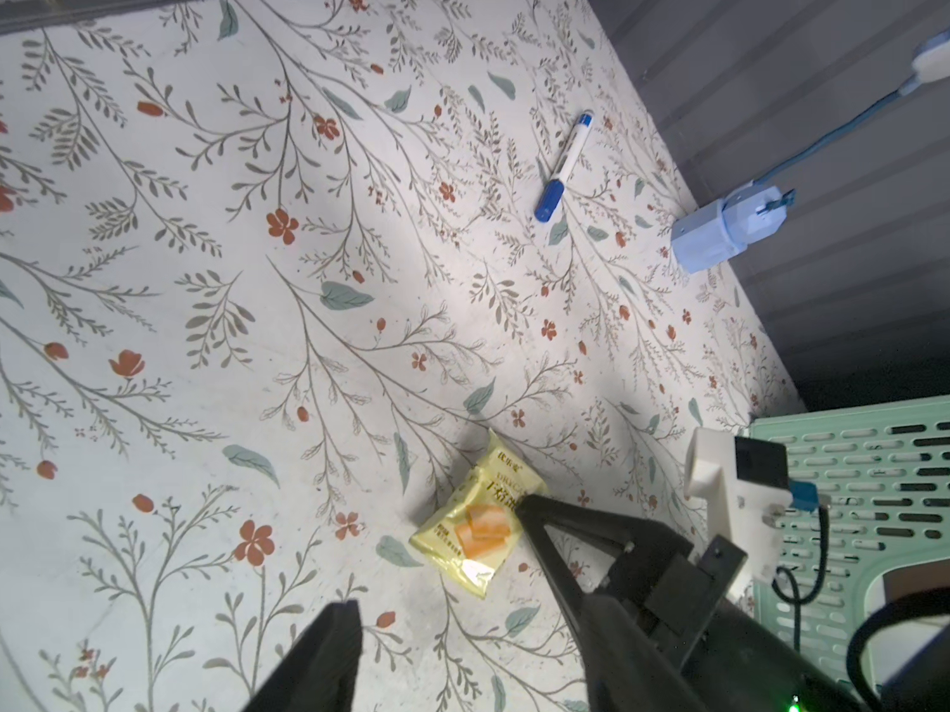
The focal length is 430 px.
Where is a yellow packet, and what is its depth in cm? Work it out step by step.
Pixel: (468, 536)
Edges: (445, 571), (524, 463)
Apparent size = √((524 - 445)² + (571 - 463)²) = 134 px
Physical size ≈ 7.8 cm
Depth = focal length · physical size / apparent size = 430 · 7.8 / 134 = 25.0 cm
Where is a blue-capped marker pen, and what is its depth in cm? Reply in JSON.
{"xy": [552, 194], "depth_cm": 36.7}
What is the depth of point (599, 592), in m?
0.215
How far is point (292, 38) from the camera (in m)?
0.276
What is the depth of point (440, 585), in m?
0.259
